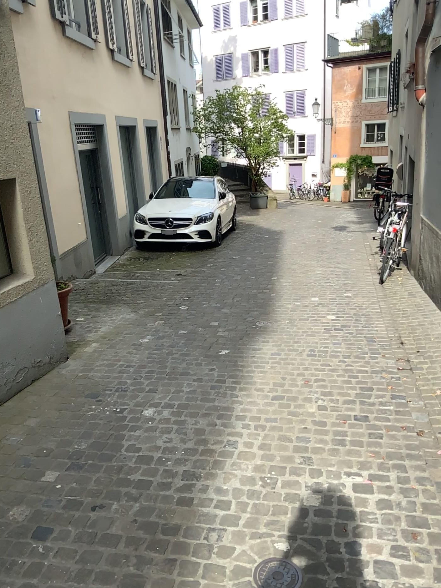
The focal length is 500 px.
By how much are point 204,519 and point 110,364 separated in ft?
6.65

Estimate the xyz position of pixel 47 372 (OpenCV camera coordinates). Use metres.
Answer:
(-1.37, 0.62, 3.96)

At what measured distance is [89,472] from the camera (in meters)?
2.61

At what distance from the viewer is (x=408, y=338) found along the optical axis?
4.35 metres

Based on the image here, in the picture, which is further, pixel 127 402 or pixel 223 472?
pixel 127 402

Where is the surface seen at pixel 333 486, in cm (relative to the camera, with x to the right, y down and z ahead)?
(55, 94, 243)

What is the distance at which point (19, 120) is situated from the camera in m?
3.44

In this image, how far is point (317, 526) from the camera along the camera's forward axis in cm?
218

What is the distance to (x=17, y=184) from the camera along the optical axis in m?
3.59

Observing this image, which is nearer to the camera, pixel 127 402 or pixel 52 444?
pixel 52 444

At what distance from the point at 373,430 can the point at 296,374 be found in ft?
2.99

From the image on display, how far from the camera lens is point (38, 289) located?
3877 mm

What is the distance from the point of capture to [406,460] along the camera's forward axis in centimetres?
262

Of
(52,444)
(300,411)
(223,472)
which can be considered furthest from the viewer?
(300,411)

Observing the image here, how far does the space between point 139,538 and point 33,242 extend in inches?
97.2

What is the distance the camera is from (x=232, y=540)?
2118mm

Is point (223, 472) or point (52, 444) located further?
point (52, 444)

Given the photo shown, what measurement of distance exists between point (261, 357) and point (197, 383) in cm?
70

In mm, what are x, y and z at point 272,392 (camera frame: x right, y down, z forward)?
(360, 684, 3452)

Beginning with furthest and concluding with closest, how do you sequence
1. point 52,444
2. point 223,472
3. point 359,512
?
point 52,444
point 223,472
point 359,512

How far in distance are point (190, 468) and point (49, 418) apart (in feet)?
3.58

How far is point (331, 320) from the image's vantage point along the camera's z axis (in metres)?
5.00

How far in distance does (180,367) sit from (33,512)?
1.77 meters
